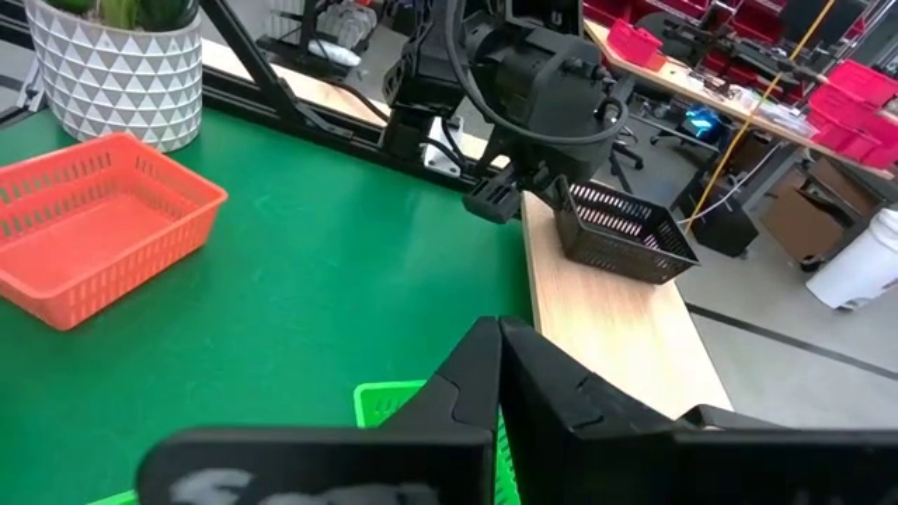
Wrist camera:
Does the end effector need a leftward or rightward shift to align with the green basket at (x=379, y=397)?

left

Does the TCP fall short of the green basket at (x=379, y=397) after 0.07 m along its heading?

yep

Horizontally speaking, is the red-orange basket at (x=107, y=209) right of the tool tip?

nope

How much do I need to move up or down, in my own frame, to center the gripper on the green basket at (x=379, y=397) in m?

0.134 m down

Give the along-axis distance from the fingertip plane to the red-orange basket at (x=107, y=209). I need it in m.

~0.277 m

